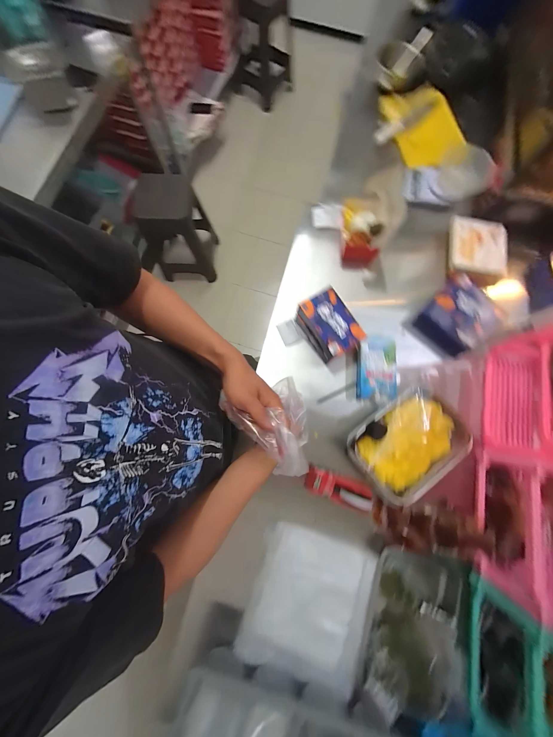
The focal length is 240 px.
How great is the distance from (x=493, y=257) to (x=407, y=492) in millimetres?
780

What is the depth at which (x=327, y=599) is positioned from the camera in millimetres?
577

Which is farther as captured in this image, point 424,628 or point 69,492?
point 424,628

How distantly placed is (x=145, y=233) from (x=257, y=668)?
5.630ft

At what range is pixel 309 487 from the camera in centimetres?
62.4

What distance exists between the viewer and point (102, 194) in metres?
1.307

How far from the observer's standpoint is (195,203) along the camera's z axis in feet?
4.671

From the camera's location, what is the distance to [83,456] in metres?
0.194

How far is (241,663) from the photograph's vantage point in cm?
54.2

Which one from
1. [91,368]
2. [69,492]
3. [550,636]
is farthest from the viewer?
[550,636]

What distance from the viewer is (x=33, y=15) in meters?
0.922

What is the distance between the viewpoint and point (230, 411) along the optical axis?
38.9 cm

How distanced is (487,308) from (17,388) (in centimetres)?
96.9

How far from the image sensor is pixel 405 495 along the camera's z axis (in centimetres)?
59.4

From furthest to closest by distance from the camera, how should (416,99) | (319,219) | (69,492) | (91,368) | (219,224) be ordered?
(219,224) > (416,99) > (319,219) > (91,368) > (69,492)

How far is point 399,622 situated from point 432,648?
71 millimetres

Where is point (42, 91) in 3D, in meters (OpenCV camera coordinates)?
(-0.865, -1.027, 0.874)

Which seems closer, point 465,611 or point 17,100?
point 465,611

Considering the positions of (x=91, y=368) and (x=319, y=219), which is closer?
(x=91, y=368)

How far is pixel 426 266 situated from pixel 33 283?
4.287ft

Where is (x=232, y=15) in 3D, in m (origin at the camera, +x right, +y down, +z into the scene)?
(-0.291, -2.313, 1.545)

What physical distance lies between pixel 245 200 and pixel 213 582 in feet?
8.036

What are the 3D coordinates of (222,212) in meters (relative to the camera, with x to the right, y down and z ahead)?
(-0.456, -1.309, 1.984)
